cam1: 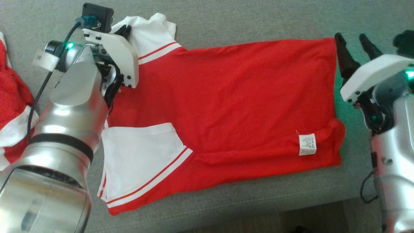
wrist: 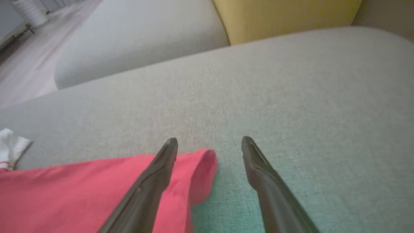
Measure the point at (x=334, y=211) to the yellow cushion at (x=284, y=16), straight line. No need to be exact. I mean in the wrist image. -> 15 inches
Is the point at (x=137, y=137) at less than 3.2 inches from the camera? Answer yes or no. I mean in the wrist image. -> No
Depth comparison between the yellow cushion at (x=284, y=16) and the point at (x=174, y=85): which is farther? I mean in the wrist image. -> The yellow cushion at (x=284, y=16)
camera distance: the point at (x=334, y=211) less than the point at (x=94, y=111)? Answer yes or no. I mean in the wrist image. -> Yes
